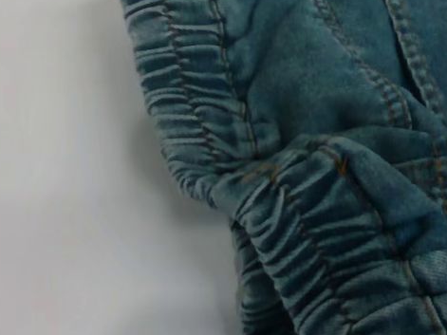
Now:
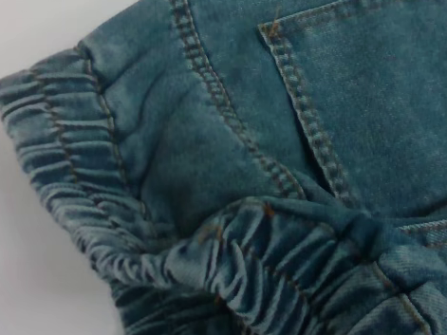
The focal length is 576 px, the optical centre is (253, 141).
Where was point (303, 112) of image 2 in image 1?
[403, 34]
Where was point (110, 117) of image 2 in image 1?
[220, 22]
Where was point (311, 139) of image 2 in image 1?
[410, 60]
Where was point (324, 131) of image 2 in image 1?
[422, 55]
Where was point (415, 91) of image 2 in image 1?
out of view
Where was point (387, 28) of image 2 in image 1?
out of view
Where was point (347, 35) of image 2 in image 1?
out of view
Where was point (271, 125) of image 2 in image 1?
[374, 43]
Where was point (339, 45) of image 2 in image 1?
out of view
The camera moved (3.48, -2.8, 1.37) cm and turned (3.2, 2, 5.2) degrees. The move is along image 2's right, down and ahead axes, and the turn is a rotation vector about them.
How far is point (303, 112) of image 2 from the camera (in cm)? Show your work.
Match in image 1: (403, 34)
Lens distortion: small
Corrected for the turn = (403, 34) rotated by (-3.2, -2, -5.2) degrees = (372, 56)
Shift in x = 372 - 303 = 69 px
Pixels from centre = 372 - 253 = 119 px
Depth = (focal length × move right - pixels from centre × move ahead) / shift = (576 × 3.48 - 119 × 1.37) / 69 = (2004.48 - 163.03) / 69 = 1841.45 / 69 = 26.7 cm
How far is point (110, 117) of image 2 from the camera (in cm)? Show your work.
Match in image 1: (220, 22)
Lens distortion: small
Corrected for the turn = (220, 22) rotated by (-3.2, -2, -5.2) degrees = (191, 59)
Shift in x = 191 - 110 = 81 px
Pixels from centre = 191 - 253 = -62 px
Depth = (focal length × move right - pixels from centre × move ahead) / shift = (576 × 3.48 - (-62) × 1.37) / 81 = (2004.48 - (-84.94)) / 81 = 2089.42 / 81 = 25.8 cm
